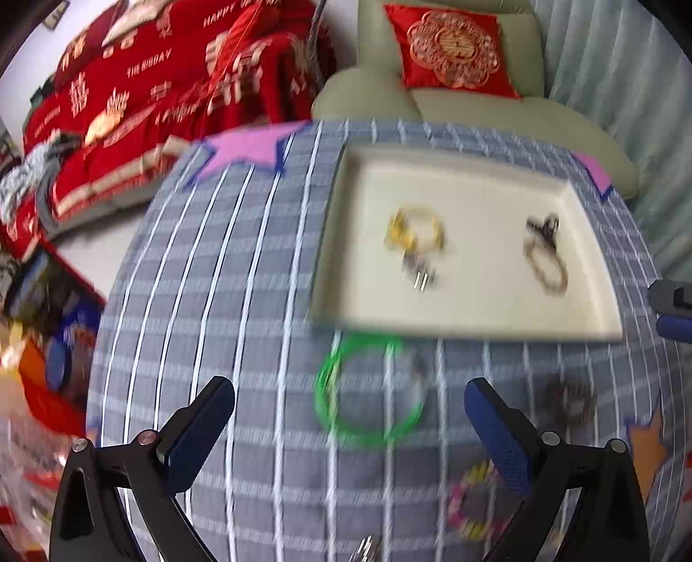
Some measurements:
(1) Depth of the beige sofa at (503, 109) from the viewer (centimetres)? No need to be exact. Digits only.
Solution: 61
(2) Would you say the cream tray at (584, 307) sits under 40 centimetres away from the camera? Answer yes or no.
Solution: yes
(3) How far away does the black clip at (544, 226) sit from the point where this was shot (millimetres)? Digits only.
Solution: 234
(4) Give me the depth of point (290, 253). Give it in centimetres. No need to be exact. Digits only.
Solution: 25
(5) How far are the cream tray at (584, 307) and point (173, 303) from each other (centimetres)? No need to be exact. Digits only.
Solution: 40
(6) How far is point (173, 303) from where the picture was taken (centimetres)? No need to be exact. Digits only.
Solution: 23
